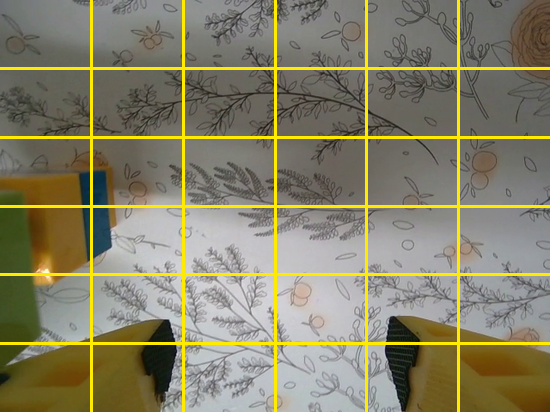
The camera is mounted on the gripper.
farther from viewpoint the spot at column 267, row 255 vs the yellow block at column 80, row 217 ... The spot at column 267, row 255.
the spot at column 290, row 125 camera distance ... 16.7 centimeters.
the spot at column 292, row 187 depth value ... 17.1 centimeters.
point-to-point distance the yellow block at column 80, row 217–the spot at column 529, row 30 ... 22.3 centimeters.
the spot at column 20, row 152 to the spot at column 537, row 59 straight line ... 26.1 centimeters.
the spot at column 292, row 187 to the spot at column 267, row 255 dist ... 3.8 centimeters.
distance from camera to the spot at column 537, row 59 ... 16.3 centimeters.
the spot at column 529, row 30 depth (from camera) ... 16.1 centimeters.
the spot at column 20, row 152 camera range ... 16.6 centimeters.
